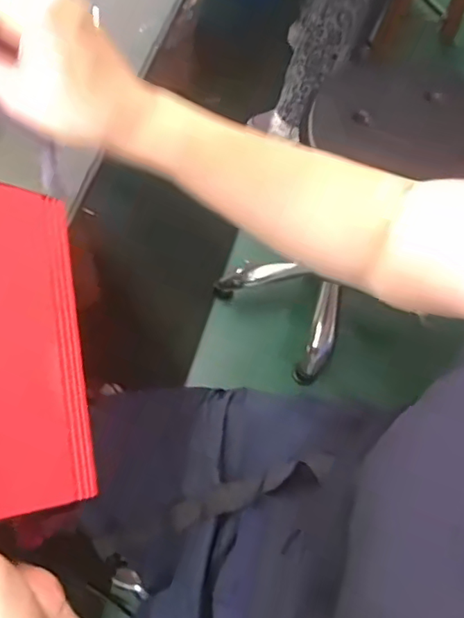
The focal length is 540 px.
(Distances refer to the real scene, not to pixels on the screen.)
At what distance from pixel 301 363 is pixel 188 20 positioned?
83.8cm

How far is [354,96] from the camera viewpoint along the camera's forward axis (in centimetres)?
85.9

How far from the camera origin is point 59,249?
29.6 centimetres

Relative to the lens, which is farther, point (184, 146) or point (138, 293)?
point (138, 293)

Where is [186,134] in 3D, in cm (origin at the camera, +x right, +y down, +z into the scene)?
(-3.3, -11.0, 34.1)

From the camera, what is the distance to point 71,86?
0.949 ft

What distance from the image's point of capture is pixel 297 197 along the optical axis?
14.55 inches

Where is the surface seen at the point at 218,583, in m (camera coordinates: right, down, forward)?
(-0.016, 0.209, 0.416)

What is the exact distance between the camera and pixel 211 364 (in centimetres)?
121.2

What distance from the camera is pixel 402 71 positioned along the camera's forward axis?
2.967 feet

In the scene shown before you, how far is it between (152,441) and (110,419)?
50 mm

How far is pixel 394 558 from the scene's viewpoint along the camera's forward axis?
0.26 meters

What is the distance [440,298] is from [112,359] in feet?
3.08

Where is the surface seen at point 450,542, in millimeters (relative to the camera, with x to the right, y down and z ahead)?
(84, 96, 242)

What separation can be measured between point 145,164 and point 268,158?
0.278 feet

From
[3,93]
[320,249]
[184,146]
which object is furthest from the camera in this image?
[320,249]

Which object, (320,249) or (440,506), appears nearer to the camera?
(440,506)

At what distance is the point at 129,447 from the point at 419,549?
14.08 inches

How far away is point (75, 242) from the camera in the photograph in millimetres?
1111

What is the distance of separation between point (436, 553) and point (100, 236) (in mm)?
991

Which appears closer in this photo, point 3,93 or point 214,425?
point 3,93

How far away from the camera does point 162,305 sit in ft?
3.99

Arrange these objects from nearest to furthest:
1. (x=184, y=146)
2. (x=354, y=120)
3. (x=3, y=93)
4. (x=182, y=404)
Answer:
(x=3, y=93) < (x=184, y=146) < (x=182, y=404) < (x=354, y=120)
